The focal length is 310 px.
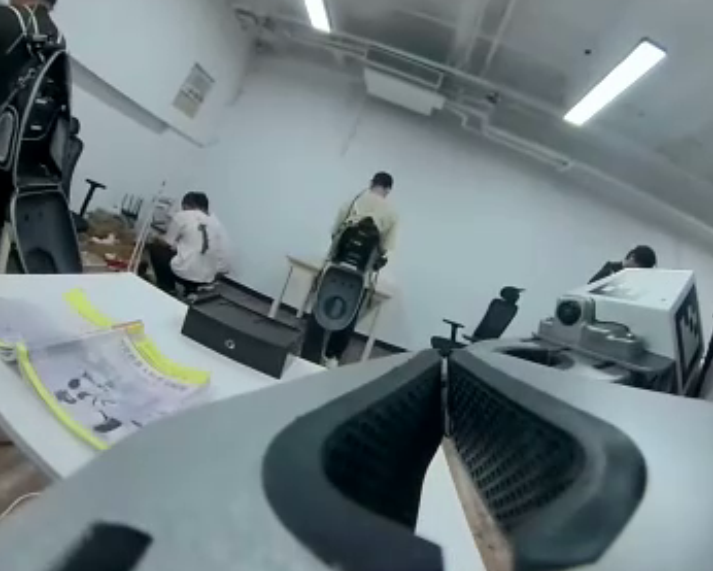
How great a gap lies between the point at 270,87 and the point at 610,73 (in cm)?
397.1

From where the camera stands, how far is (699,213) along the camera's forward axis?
2.680 metres

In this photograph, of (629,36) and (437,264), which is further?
(437,264)

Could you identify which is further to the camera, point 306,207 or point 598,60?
point 306,207

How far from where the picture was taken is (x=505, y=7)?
181.5cm

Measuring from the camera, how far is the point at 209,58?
118.38 inches

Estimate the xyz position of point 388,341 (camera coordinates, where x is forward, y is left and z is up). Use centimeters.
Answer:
(370.0, -35.4, -64.8)

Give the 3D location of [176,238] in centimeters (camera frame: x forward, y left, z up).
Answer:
(254.7, 151.0, 32.4)

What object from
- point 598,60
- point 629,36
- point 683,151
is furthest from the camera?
point 683,151

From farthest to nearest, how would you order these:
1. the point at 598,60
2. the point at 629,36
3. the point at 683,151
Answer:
the point at 683,151 > the point at 598,60 > the point at 629,36

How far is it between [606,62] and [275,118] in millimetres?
4003

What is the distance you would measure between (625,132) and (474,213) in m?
2.394

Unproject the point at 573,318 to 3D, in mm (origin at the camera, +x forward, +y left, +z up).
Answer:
(179, -141, -30)

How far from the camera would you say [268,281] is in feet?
12.606

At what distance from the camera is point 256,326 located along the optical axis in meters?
0.764

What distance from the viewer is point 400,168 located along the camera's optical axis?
3535mm

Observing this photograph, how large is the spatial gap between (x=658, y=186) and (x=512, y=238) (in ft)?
7.678

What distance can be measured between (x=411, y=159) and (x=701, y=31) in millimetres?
3346

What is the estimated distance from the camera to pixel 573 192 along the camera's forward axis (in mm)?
3201

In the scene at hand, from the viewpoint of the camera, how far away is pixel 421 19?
239.0cm

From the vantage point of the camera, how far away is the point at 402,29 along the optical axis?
2654 mm

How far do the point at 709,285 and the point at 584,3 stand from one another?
4.523 meters
